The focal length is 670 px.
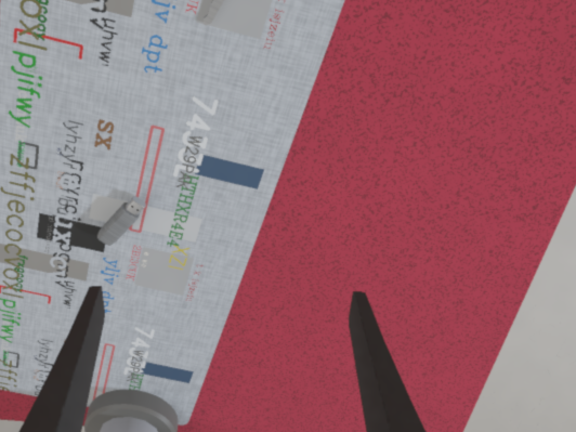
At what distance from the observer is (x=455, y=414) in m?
0.647

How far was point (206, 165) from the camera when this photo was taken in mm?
469

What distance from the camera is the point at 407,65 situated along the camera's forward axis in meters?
0.430

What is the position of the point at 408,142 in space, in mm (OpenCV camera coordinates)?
(81, -50, 464)

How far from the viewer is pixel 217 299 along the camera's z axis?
0.549m

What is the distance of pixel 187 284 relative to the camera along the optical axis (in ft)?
1.766

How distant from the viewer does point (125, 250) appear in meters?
0.515

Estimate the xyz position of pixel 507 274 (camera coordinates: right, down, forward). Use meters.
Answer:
(0.170, 0.046, 0.540)

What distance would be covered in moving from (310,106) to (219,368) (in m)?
0.276

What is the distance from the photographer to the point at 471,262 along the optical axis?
1.743 feet

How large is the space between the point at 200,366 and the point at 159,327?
6.0 cm

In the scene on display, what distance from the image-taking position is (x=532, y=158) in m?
0.475

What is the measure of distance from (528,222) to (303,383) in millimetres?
246
